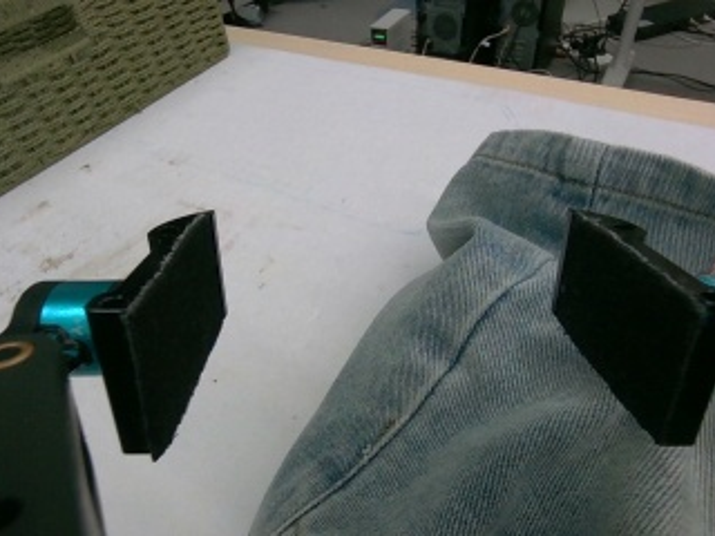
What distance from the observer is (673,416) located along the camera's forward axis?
78mm

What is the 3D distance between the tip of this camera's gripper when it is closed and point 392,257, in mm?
184

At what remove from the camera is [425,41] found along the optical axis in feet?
5.15

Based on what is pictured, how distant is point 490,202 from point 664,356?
149 millimetres

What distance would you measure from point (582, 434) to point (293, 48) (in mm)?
521

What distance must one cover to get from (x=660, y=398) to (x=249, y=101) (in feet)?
1.43

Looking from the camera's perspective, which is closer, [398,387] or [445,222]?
[398,387]

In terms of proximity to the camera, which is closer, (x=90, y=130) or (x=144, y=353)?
(x=144, y=353)

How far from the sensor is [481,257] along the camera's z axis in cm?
15.9

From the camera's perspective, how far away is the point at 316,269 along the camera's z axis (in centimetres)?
29.3

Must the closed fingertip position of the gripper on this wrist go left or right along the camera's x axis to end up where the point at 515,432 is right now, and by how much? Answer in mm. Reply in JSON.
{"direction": "right", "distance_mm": 33}

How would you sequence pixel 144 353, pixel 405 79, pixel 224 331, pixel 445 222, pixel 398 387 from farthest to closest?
pixel 405 79 → pixel 224 331 → pixel 445 222 → pixel 398 387 → pixel 144 353

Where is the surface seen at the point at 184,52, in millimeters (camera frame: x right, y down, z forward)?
(-172, -215, 478)

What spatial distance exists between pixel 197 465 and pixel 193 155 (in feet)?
0.86

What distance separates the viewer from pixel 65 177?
389 millimetres

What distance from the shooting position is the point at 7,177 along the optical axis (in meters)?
0.38

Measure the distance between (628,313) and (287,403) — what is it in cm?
17.8

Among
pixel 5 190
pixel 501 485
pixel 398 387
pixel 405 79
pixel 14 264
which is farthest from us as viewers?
pixel 405 79

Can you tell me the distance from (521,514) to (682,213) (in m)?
0.13

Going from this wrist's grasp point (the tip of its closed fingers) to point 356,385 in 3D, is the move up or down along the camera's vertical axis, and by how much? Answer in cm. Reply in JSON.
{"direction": "down", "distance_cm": 3.2}

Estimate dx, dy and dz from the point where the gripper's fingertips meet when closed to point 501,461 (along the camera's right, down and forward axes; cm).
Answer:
(2.8, 4.1, 0.7)

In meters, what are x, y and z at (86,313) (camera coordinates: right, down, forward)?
(-0.041, 0.007, 0.072)

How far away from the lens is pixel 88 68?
407mm

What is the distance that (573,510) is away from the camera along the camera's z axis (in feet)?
0.36

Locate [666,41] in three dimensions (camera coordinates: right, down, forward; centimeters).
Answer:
(120.2, -88.2, 189.0)

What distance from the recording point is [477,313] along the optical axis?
15.1 cm

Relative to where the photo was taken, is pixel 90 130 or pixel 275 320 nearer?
pixel 275 320
